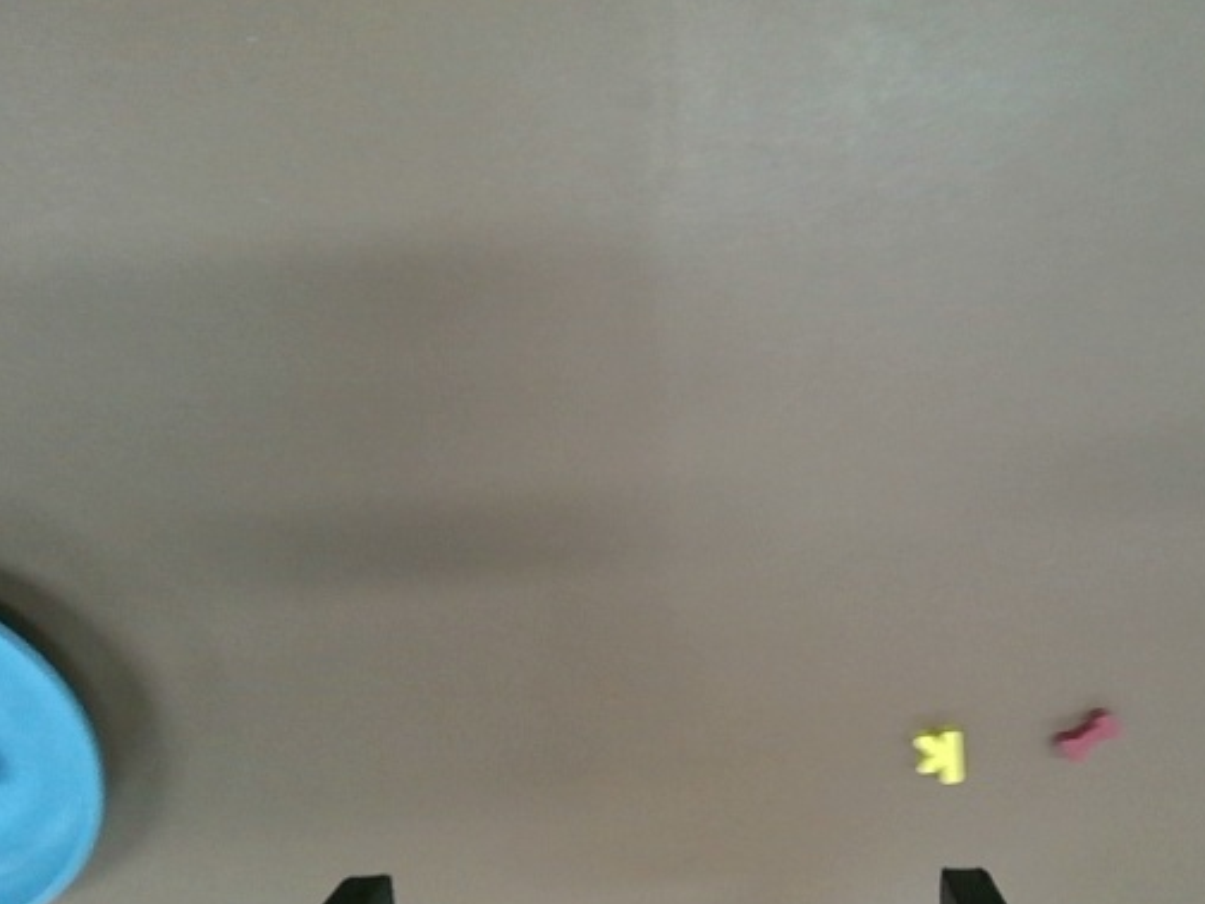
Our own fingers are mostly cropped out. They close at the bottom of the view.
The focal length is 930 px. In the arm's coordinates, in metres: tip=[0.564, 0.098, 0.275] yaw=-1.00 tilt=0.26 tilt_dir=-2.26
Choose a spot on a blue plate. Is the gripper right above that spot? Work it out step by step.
Blue plate: at (15, 788)
Where the gripper would land: (649, 467)
Gap right in the image ≈ -0.310 m
Gap up in the image ≈ -0.146 m
Image right, in the arm's axes = (cos(yaw), sin(yaw)) = (cos(-1.00), sin(-1.00)) = (0.540, -0.841)
Image up, in the arm's axes = (-sin(yaw), cos(yaw)) = (0.841, 0.540)
Move = gap right × image right + gap up × image up = -0.310 × (0.540, -0.841) + (-0.146) × (0.841, 0.540) = (-0.290, 0.182) m
Target = tip + move = (0.564, 0.098) + (-0.290, 0.182) = (0.274, 0.280) m
Distance to move = √((-0.290)² + 0.182²) = 0.342 m
Lined up (within 0.02 m)? 0.342 ≥ 0.02, so no
